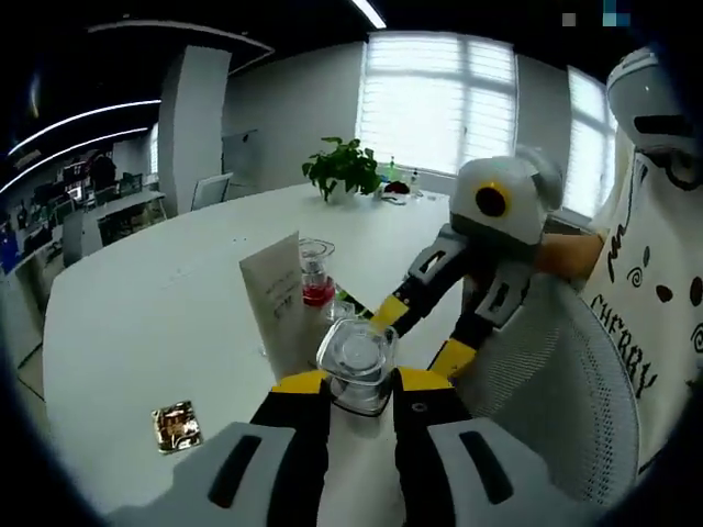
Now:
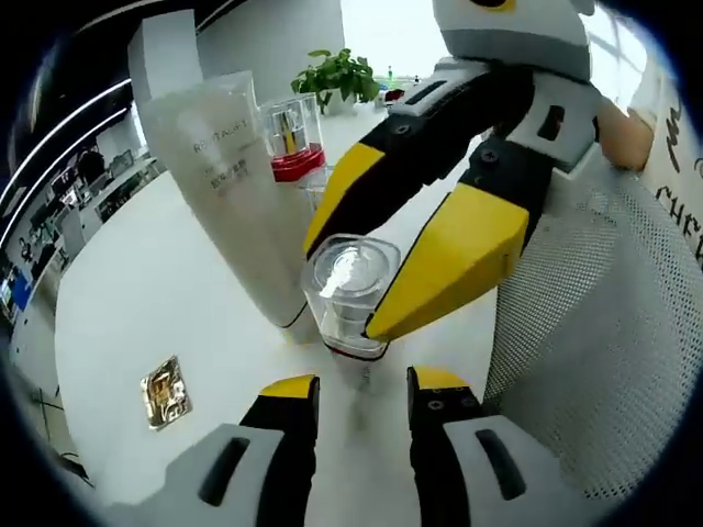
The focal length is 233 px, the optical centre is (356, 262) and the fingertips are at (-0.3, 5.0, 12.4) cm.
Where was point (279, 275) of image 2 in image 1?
[297, 367]
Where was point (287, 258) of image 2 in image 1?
[304, 355]
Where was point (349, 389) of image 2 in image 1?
[352, 432]
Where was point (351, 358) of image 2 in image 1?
[355, 413]
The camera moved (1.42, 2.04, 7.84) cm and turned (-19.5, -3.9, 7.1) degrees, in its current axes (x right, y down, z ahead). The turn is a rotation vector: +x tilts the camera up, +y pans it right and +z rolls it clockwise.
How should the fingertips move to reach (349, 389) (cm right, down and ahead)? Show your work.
Same point in image 1: (352, 432)
Lens distortion: too large to triangulate
Depth ≈ 15.2 cm
Right of the camera ≈ -0.5 cm
Down from the camera ≈ 9.2 cm
Offset = (right, down, depth) − fingertips = (-0.5, 9.2, 15.2) − (-0.3, 5.0, 12.4) = (-0.2, 4.2, 2.8) cm
Between the fingers? no
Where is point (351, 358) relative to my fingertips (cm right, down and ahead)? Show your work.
Same point in image 1: (355, 413)
Lens distortion: too large to triangulate
Depth ≈ 10.3 cm
Right of the camera ≈ -0.2 cm
Down from the camera ≈ 4.5 cm
Offset = (right, down, depth) − fingertips = (-0.2, 4.5, 10.3) − (-0.3, 5.0, 12.4) = (0.1, -0.5, -2.1) cm
Between the fingers? yes
